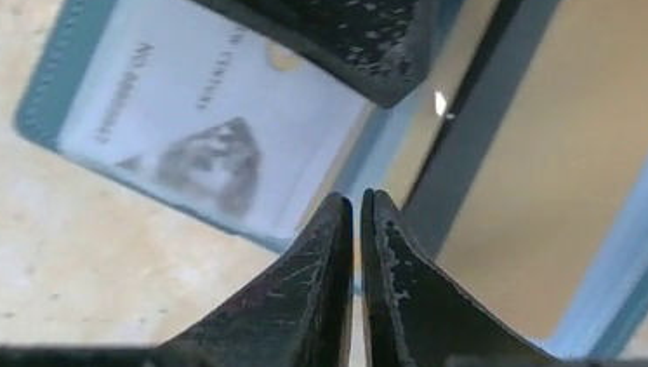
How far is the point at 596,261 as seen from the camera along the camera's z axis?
7.04 inches

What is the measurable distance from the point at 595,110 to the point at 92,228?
124 mm

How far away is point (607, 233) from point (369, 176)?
0.058m

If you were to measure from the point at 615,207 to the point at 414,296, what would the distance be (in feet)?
0.323

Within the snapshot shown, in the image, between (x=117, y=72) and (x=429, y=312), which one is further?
(x=117, y=72)

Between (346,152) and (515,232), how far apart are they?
0.045 m

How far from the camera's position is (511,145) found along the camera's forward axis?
171 millimetres

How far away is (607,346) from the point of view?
189 mm

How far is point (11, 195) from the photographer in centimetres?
18.9

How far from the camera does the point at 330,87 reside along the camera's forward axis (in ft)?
0.543

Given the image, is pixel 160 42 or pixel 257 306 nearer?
pixel 257 306

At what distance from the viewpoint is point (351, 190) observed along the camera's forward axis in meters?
0.174

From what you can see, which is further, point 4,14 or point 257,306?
point 4,14

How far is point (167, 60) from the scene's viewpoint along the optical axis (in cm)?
16.4

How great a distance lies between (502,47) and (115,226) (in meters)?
0.103

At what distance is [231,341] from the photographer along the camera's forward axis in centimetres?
8.0

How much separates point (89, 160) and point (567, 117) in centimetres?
10.9

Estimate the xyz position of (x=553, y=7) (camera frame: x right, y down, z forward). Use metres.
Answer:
(0.051, -0.039, 0.160)

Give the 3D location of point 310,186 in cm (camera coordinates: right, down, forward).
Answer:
(-0.3, 0.0, 17.3)

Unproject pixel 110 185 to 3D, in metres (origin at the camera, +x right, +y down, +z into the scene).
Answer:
(-0.051, 0.000, 0.187)

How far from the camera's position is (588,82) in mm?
166
